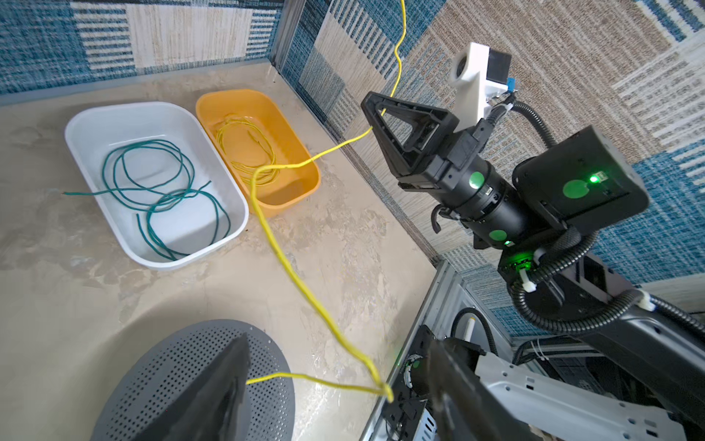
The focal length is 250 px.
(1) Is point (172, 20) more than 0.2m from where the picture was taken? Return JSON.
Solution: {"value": true}
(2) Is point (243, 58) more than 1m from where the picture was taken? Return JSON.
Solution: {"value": false}
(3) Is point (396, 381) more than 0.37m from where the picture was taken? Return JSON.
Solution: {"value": true}
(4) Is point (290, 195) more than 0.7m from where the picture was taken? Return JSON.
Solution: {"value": false}
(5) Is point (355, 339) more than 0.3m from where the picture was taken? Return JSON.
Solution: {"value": true}
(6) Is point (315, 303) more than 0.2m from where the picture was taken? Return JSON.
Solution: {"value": true}
